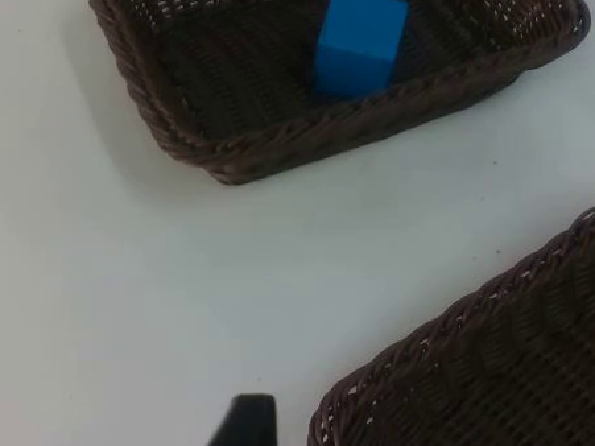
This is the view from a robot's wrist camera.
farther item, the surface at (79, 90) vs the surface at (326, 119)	The surface at (79, 90).
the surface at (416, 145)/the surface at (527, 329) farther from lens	The surface at (416, 145).
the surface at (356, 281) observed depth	491 mm.
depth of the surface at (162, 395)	448 mm.
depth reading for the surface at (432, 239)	509 mm.
